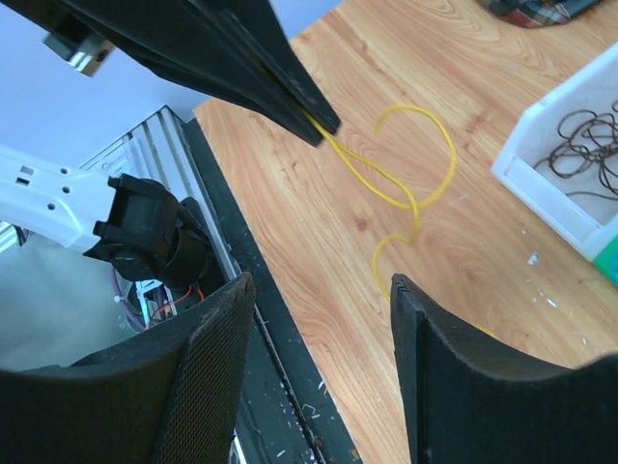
Q1. Is the white bin at (586, 217) to the gripper's left or to its right? Tell me briefly.
A1. Right.

